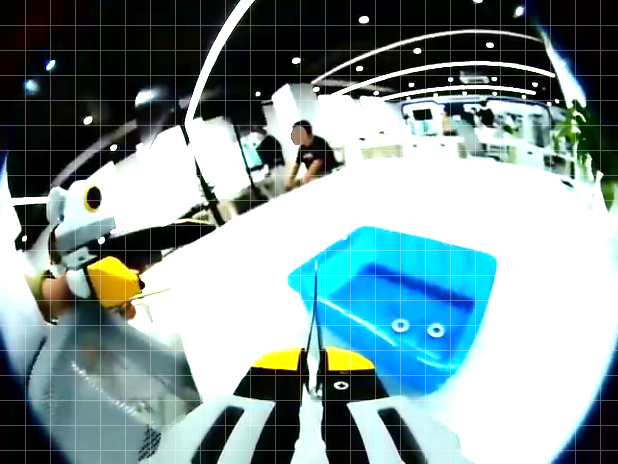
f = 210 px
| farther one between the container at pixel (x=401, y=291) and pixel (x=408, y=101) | pixel (x=408, y=101) |
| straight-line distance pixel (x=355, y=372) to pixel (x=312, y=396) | 0.1 m |
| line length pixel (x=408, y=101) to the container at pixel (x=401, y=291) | 6.5 m |
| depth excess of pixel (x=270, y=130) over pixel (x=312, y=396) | 3.7 m |
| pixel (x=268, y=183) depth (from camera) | 2.2 m |
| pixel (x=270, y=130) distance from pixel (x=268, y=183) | 2.5 m |
